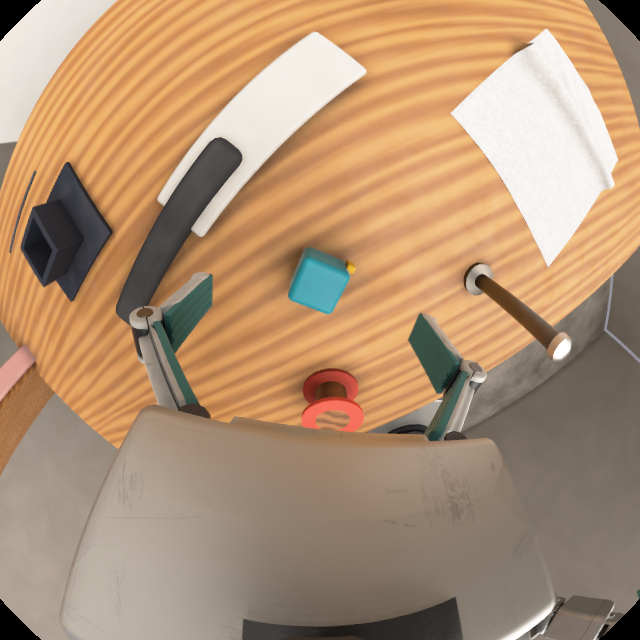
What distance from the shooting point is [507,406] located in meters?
1.626

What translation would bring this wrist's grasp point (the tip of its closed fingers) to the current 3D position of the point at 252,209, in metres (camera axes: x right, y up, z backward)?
(-0.056, 0.087, -0.029)

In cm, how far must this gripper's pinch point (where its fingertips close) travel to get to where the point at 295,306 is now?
8.0

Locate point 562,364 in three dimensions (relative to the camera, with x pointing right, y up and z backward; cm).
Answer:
(205.1, -37.6, -144.9)

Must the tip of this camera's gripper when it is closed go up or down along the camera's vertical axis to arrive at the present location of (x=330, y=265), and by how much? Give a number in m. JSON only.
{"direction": "up", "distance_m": 0.033}

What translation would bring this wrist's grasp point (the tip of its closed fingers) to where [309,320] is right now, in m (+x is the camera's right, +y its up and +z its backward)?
(-0.008, -0.009, -0.085)

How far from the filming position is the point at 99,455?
146.0 cm

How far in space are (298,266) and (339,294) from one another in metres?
0.040

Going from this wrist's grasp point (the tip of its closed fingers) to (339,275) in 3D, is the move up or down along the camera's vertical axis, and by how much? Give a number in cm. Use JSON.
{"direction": "up", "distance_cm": 2.6}

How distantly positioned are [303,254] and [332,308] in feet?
0.163

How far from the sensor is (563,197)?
17.9 cm

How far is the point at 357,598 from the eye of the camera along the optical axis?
0.022 m

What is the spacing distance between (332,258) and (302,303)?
47mm

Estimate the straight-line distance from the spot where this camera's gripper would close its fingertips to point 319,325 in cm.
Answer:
8.9

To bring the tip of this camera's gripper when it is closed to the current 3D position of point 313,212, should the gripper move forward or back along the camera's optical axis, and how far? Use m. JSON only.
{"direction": "forward", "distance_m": 0.032}

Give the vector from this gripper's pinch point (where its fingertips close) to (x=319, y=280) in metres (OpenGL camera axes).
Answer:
(0.002, 0.022, -0.021)

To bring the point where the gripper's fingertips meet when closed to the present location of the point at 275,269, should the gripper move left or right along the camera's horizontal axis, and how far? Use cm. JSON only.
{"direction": "left", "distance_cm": 3.9}

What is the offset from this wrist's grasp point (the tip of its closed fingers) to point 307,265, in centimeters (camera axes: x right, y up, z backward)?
(-0.7, 3.2, -1.5)

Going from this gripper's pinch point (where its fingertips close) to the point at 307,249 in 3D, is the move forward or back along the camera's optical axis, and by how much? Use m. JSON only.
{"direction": "forward", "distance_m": 0.035}

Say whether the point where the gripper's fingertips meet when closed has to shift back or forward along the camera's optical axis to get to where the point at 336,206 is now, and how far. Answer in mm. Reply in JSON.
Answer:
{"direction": "forward", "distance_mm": 30}
